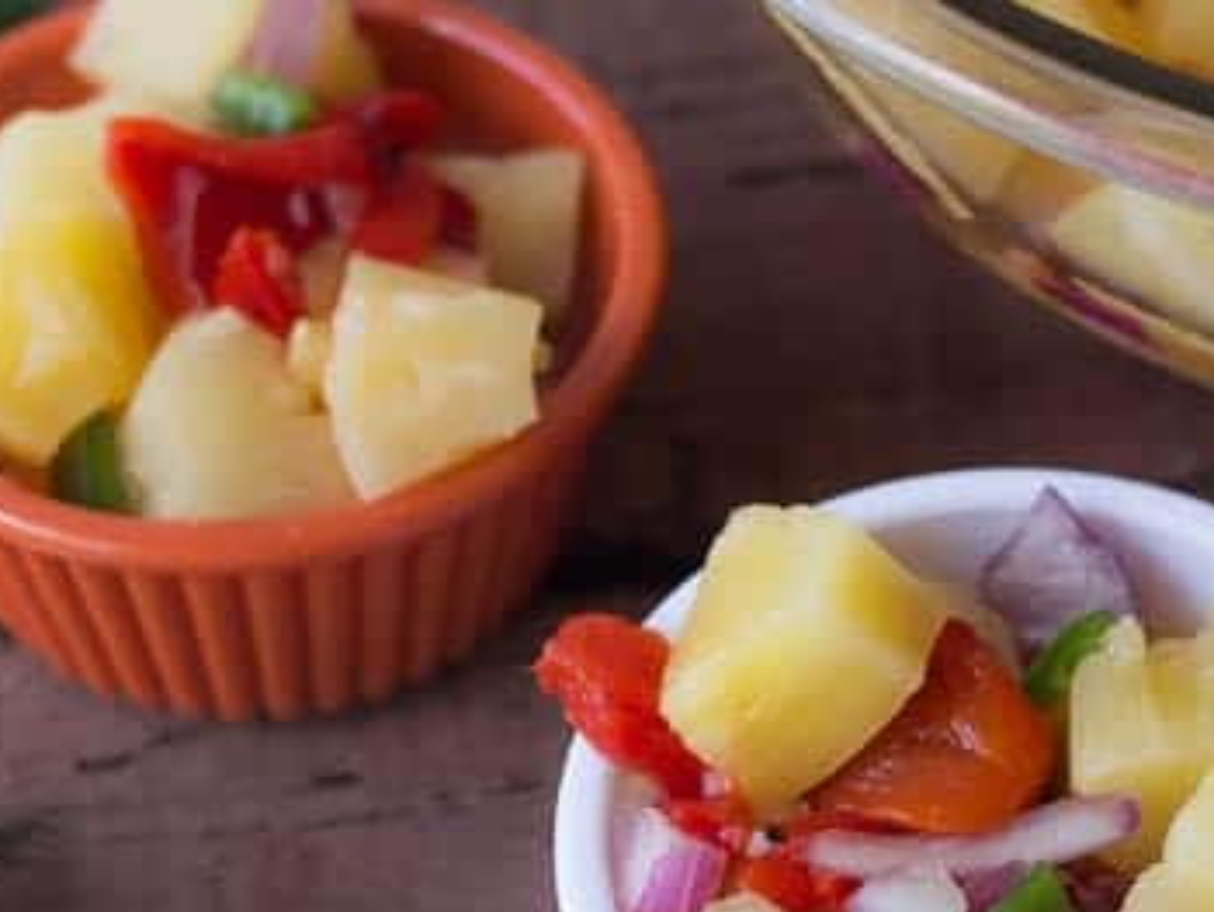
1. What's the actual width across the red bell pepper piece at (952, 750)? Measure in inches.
~0.8 inches
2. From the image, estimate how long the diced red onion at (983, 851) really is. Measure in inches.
~1.3 inches
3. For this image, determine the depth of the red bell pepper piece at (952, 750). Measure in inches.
~18.1 inches
